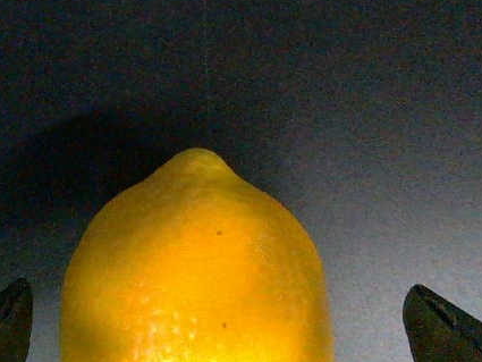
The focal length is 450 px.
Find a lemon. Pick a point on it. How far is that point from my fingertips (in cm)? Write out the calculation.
Where the fingertips would meet: at (216, 298), depth ~ 10.0 cm
Lemon: at (199, 318), depth ~ 8.0 cm
Forward = object depth - fingertip depth = 8.0 - 10.0 = -2.0 cm
Right of the fingertips ~ -0.5 cm
Down from the fingertips ~ -0.1 cm
Distance = sqrt(forward**2 + right**2 + down**2) = sqrt((-2.0)**2 + (-0.5)**2 + (-0.1)**2) = 2.1 cm
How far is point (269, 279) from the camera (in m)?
0.084
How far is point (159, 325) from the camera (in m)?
0.080
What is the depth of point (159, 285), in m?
0.082
